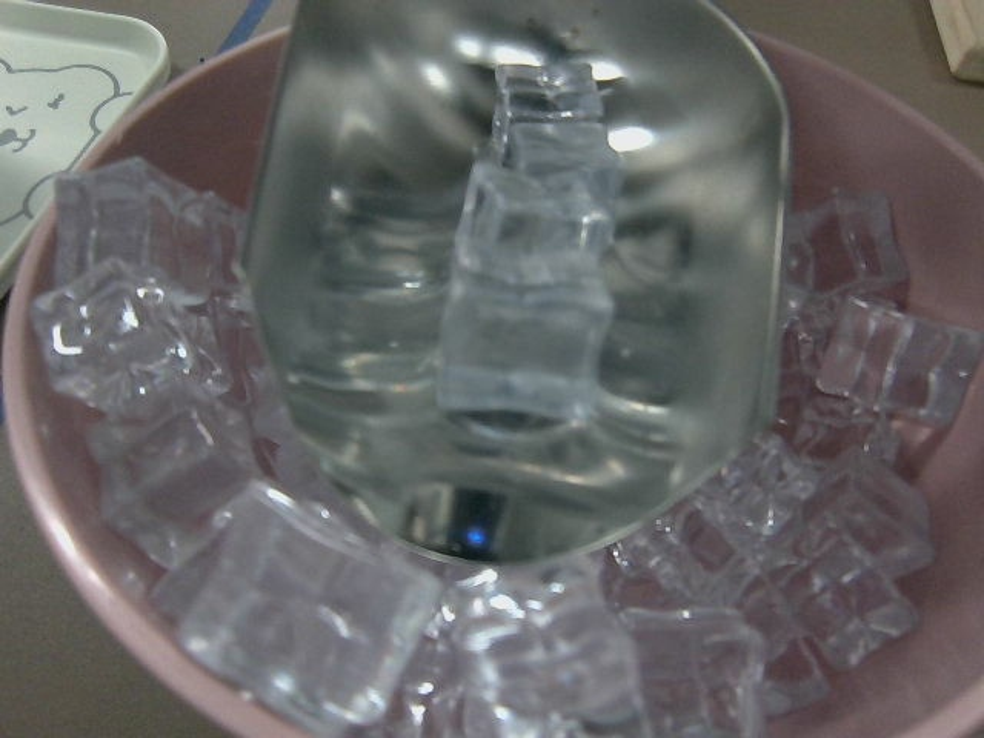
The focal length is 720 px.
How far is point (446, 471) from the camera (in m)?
0.128
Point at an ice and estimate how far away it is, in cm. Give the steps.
Pixel: (889, 360)
Opposite edges: (886, 411), (913, 317)
Size in the image = √((913 - 886)² + (411 - 317)²) = 98 px
Actual size ≈ 2.2 cm
Depth = focal length · actual size / size in the image = 720 · 2.2 / 98 = 16.2 cm
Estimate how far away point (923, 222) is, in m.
0.170
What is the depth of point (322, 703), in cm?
10.8
